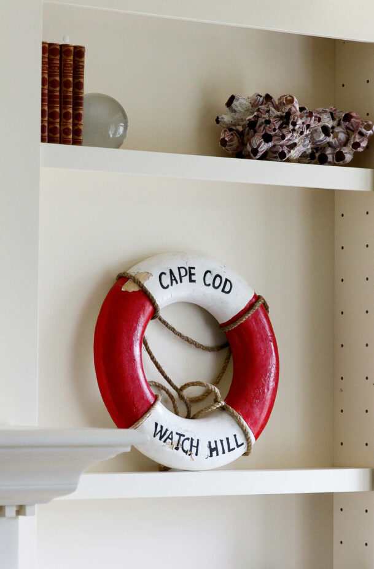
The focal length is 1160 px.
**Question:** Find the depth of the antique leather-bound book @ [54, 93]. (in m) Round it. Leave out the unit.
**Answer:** 2.1

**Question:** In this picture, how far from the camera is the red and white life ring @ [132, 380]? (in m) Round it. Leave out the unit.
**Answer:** 2.2

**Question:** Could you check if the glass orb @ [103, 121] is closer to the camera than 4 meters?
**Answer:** yes

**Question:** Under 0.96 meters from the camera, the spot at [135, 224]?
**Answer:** no

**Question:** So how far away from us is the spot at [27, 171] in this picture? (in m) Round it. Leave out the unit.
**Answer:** 2.0

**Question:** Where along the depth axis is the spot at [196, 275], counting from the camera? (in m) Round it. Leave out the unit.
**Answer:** 2.3

